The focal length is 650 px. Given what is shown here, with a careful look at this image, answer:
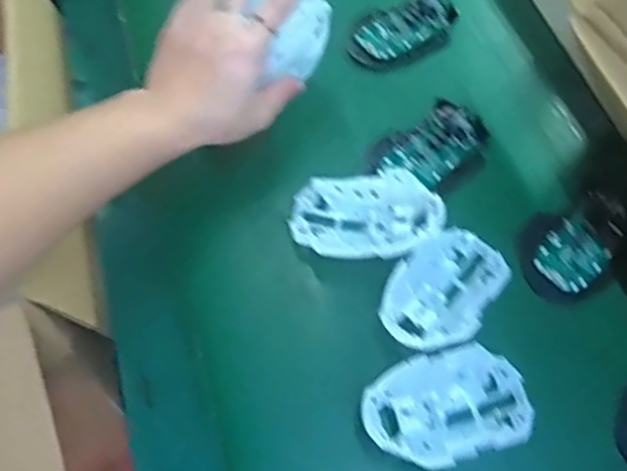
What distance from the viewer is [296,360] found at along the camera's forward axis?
489 mm

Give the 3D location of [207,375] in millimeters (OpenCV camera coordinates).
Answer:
(-76, 101, 481)

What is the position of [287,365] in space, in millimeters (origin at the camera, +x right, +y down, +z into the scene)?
(-18, 96, 488)

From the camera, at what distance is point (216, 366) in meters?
0.484

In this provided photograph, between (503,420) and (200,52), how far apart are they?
0.336 metres

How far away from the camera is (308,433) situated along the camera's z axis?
0.469 m

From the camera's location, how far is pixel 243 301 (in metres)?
0.494

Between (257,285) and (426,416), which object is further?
(257,285)

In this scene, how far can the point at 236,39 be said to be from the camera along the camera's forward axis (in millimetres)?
480

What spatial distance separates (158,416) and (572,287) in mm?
316

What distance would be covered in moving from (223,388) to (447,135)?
0.277 m

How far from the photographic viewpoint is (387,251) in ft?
1.583

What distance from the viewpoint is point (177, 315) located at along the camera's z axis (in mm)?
487

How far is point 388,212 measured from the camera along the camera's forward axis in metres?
0.509

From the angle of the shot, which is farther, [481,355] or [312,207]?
[312,207]

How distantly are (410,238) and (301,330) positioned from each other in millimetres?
107

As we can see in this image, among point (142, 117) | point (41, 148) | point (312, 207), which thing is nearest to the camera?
point (41, 148)

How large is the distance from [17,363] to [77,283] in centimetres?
9.9

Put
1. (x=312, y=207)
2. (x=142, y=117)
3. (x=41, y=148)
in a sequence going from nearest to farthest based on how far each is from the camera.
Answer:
(x=41, y=148), (x=142, y=117), (x=312, y=207)

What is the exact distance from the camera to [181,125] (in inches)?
18.24

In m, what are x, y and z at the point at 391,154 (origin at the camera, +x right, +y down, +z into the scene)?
(0.067, -0.069, 0.550)

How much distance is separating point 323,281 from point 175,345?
0.385ft
